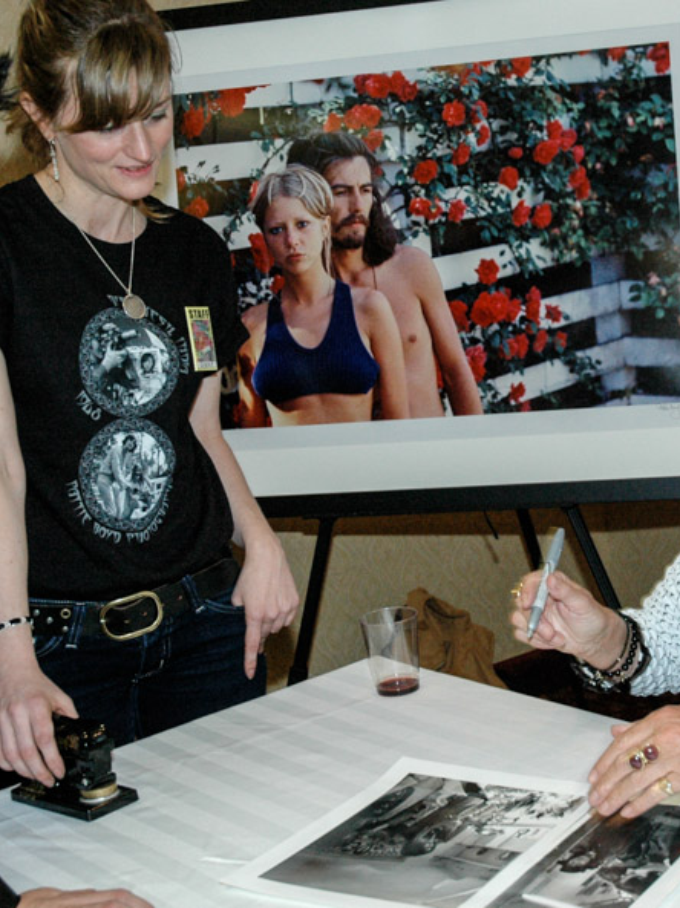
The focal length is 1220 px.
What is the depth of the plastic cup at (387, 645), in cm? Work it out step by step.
Edges: (390, 606), (395, 697)
True size: about 12.9 cm
Size in the image = sqrt((395 - 390)^2 + (697 - 606)^2) = 91 px
Distance from the camera = focal length * true size / size in the image = 1220 * 12.9 / 91 = 172.9 cm
